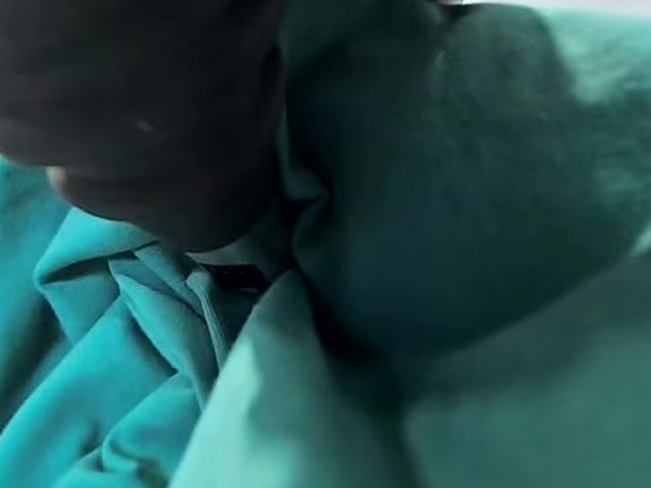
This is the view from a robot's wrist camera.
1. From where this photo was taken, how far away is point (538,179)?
8.5 centimeters
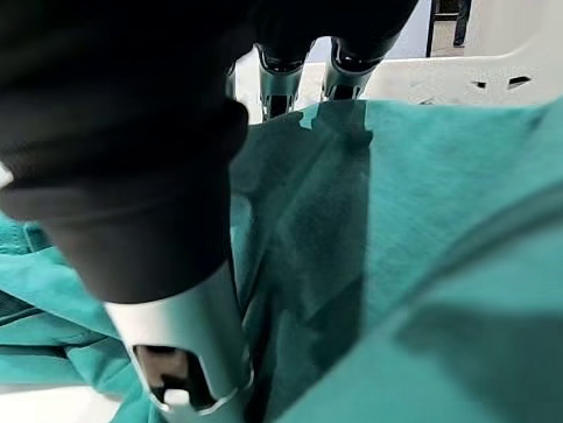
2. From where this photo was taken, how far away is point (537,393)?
6.4 centimeters
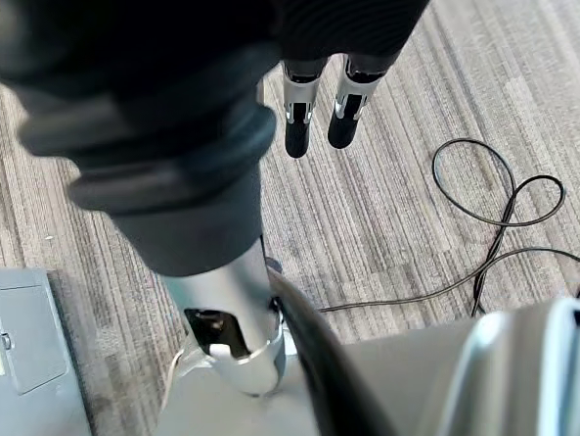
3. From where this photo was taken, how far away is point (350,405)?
7.9 centimeters
